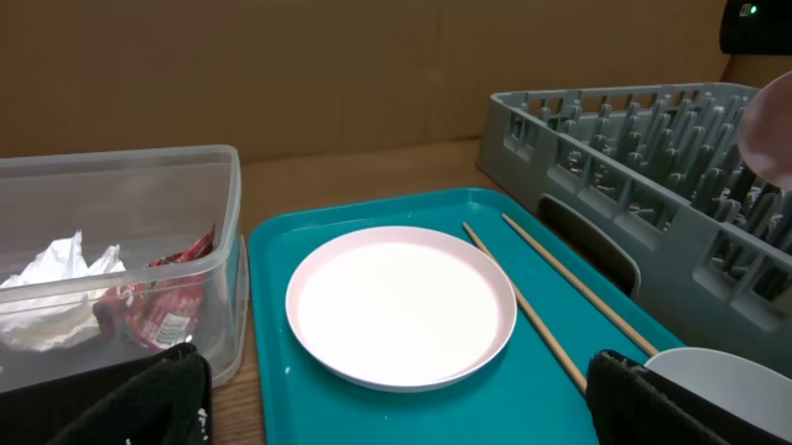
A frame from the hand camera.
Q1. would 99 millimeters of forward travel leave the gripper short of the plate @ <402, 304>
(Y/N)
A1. Y

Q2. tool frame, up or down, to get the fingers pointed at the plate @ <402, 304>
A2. down

